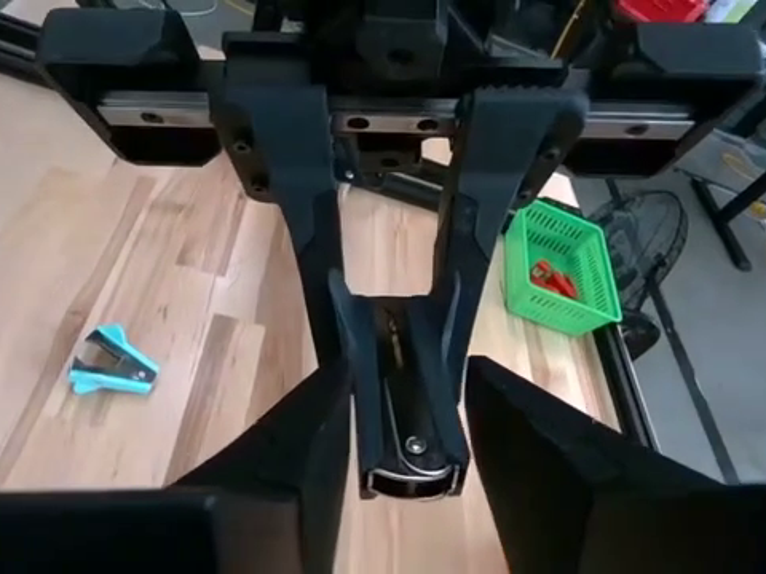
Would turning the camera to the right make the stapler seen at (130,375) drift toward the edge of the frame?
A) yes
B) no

A

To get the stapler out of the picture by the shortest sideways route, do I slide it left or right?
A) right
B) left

B

